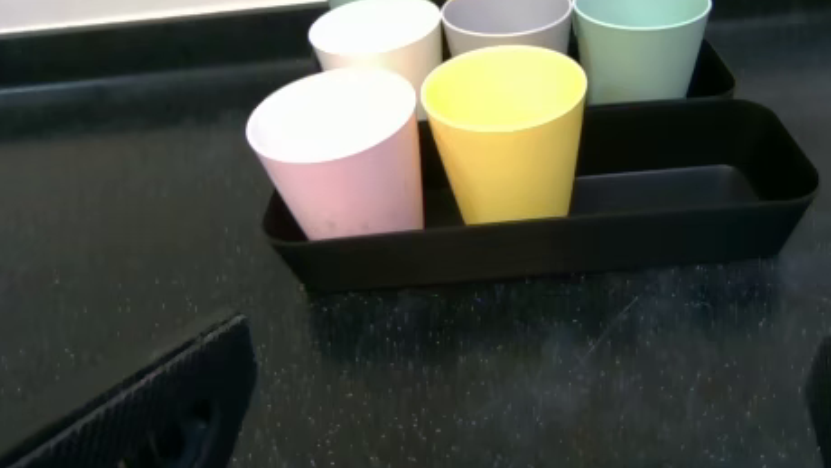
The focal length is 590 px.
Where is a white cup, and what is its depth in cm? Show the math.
Position in the image: (378, 31)
Edge pixels: (311, 43), (439, 43)
Apparent size = 439 − 311 = 128 px
Real size ≈ 7.2 cm
Distance from the camera = focal length × real size / apparent size = 590 × 7.2 / 128 = 33.2 cm
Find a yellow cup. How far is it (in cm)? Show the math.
Position in the image: (503, 94)
Edge pixels: (500, 46), (515, 218)
Apparent size = √((515 − 500)² + (218 − 46)²) = 173 px
Real size ≈ 8.6 cm
Distance from the camera = focal length × real size / apparent size = 590 × 8.6 / 173 = 29.3 cm
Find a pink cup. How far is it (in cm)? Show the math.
Position in the image: (335, 121)
Edge pixels: (326, 71), (343, 236)
Apparent size = √((343 − 326)² + (236 − 71)²) = 166 px
Real size ≈ 7.9 cm
Distance from the camera = focal length × real size / apparent size = 590 × 7.9 / 166 = 28.1 cm
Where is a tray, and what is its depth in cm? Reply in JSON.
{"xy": [696, 187], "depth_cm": 32.6}
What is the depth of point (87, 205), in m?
0.36
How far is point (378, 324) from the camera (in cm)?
27.6
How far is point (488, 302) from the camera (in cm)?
28.1
